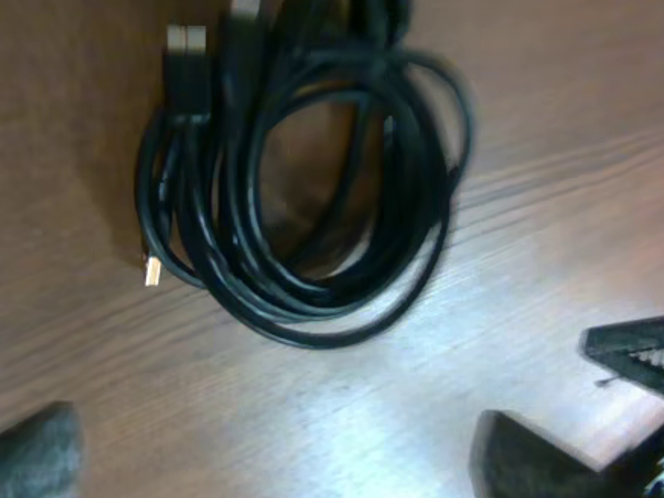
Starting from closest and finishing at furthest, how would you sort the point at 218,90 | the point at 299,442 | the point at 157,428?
the point at 218,90 < the point at 157,428 < the point at 299,442

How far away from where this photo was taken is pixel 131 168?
17.8cm

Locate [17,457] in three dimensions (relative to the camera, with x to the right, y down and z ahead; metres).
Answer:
(-0.048, 0.032, 0.070)

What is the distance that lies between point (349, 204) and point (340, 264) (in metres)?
0.029

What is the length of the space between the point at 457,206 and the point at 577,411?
0.832ft

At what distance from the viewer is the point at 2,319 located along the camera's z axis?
165mm

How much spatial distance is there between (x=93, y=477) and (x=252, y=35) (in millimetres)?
187

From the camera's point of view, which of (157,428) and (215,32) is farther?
(157,428)

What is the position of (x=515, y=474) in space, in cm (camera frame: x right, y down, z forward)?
(3.2, 3.9, 8.8)

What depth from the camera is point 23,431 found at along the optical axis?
2.87 inches

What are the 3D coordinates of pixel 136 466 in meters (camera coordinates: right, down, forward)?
(-0.087, 0.096, 0.209)

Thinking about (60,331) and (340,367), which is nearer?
(60,331)

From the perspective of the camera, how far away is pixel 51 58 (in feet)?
0.507

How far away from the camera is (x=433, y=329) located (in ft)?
0.969

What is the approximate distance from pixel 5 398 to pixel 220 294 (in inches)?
3.48

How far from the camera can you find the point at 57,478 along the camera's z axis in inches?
3.33

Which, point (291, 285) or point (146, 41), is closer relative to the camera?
point (146, 41)

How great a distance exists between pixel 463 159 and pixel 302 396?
15.1 cm

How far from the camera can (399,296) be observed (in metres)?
0.271

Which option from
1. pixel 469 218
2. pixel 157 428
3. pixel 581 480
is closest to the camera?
pixel 581 480

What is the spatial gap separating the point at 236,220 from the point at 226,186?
0.013m

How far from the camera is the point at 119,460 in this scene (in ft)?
0.671

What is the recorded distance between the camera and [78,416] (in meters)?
0.189
